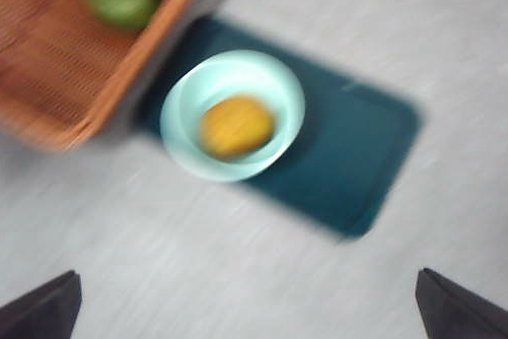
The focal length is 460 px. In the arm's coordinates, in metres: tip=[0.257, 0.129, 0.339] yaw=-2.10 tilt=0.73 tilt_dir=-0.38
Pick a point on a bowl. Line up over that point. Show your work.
Bowl: at (182, 105)
Where the gripper would land: (289, 324)
Gap right in the image ≈ -0.097 m
Gap up in the image ≈ 0.194 m
Image right, in the arm's axes = (cos(yaw), sin(yaw)) = (cos(-2.10), sin(-2.10)) = (-0.505, -0.863)
Image up, in the arm's axes = (-sin(yaw), cos(yaw)) = (0.863, -0.505)
Move = gap right · image right + gap up · image up = -0.097 · (-0.505, -0.863) + 0.194 · (0.863, -0.505) = (0.216, -0.014) m
New position = tip + move = (0.257, 0.129) + (0.216, -0.014) = (0.473, 0.115) m
Distance to move = √(0.216² + (-0.014)²) = 0.216 m
Lined up already (within 0.02 m)? 0.216 ≥ 0.02, so no
